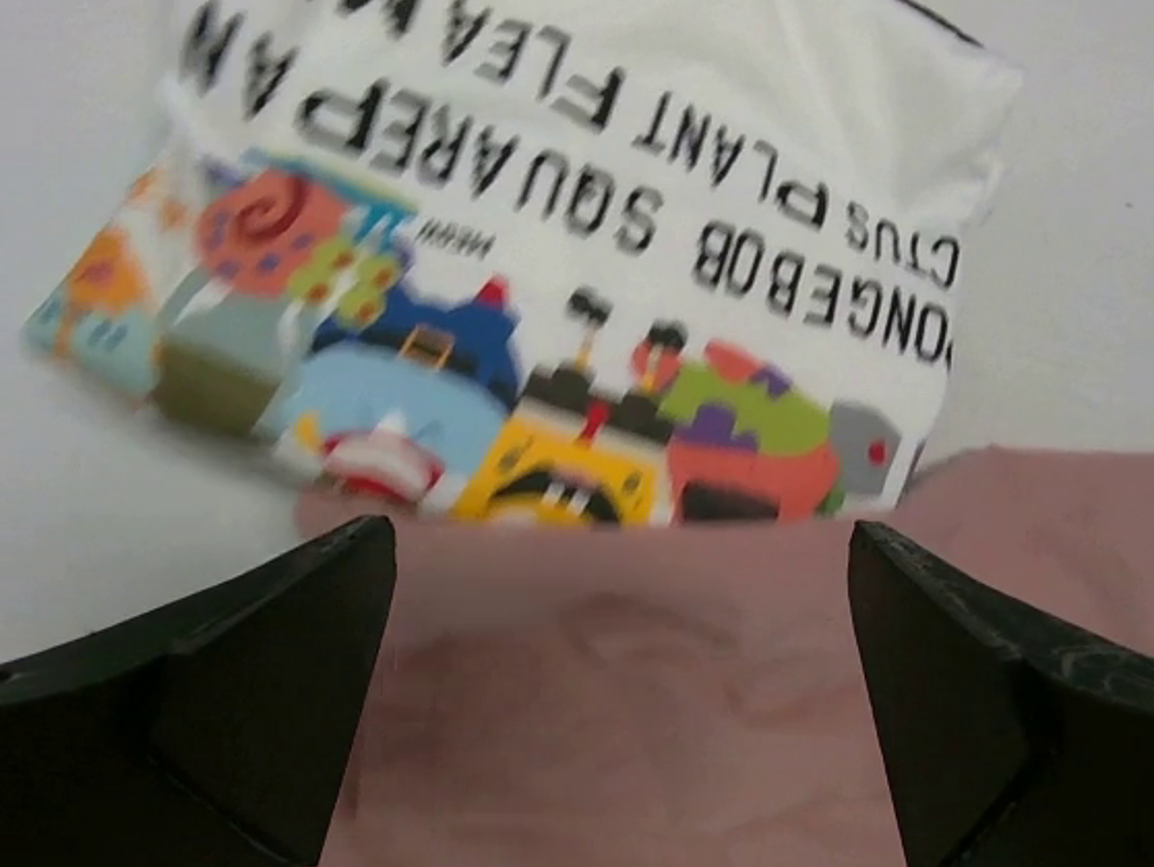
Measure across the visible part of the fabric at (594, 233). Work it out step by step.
Real size ≈ 27.3 cm
Opposite edges: (104, 233), (964, 233)
Size in pixels = 964 − 104 = 860 px
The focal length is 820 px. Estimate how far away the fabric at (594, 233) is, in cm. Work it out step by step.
Distance = focal length × real size ÷ size in pixels = 820 × 27.3 ÷ 860 = 26.0 cm
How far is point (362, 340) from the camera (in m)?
0.224
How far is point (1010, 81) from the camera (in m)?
0.278
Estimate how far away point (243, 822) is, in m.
0.096
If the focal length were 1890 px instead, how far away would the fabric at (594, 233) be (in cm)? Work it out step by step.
Distance = focal length × real size ÷ size in pixels = 1890 × 27.3 ÷ 860 = 60.0 cm
